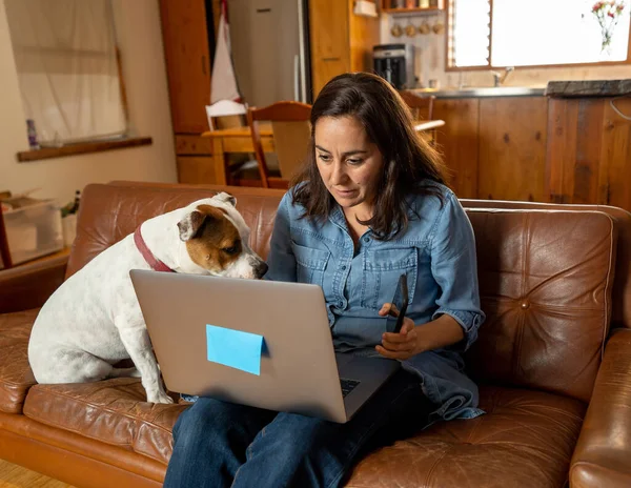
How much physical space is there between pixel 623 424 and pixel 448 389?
1.20ft

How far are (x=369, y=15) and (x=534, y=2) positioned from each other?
1.35 m

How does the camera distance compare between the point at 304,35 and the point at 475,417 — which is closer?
the point at 475,417

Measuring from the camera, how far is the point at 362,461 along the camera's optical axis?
4.08 ft

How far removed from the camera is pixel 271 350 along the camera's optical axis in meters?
1.13

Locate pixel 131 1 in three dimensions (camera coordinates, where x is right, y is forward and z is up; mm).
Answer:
(-1606, 5449, 2121)

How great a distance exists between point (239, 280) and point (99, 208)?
134 cm

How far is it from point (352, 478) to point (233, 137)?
9.50 feet

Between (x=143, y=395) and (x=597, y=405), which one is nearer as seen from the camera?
(x=597, y=405)

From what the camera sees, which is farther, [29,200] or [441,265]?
[29,200]

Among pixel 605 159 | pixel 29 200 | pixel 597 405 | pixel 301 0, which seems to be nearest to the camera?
pixel 597 405

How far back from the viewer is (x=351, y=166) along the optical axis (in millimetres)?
1391

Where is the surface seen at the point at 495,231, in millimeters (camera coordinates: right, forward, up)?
(465, 1604, 31)

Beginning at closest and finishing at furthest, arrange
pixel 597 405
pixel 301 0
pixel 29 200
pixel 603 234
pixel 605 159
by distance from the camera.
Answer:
pixel 597 405 → pixel 603 234 → pixel 605 159 → pixel 29 200 → pixel 301 0

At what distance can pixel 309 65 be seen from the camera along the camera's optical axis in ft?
17.4

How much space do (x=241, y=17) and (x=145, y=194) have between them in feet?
12.7

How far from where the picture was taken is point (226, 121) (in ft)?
18.3

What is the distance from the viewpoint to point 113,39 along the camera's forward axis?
5379 mm

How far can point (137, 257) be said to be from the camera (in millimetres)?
1714

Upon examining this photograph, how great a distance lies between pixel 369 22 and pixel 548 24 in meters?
1.48

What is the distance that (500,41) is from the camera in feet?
17.5

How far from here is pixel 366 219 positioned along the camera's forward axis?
1506mm

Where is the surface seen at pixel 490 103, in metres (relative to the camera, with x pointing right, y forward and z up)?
(1.28, 4.56, 1.03)
